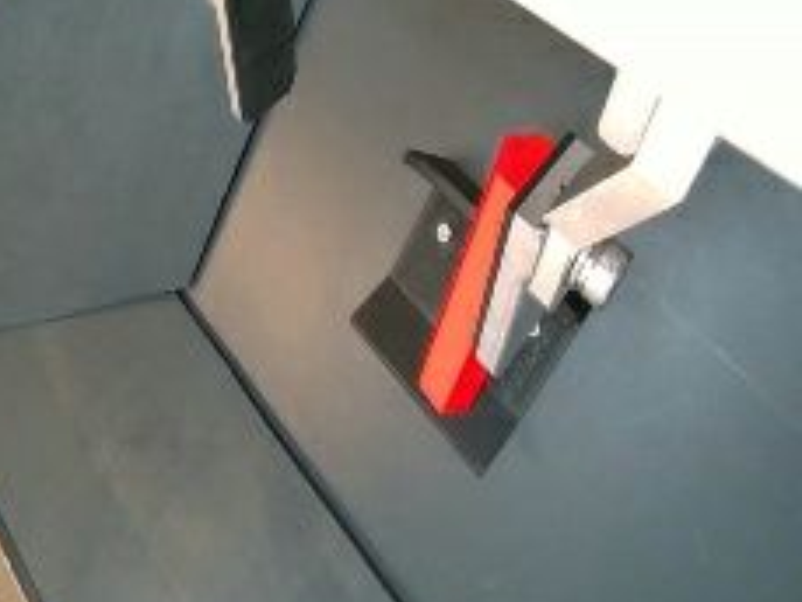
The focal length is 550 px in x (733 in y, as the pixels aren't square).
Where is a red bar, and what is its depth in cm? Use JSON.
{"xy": [453, 376], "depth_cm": 33.0}
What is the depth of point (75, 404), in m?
0.478
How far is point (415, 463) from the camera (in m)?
0.411
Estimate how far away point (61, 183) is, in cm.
45.6
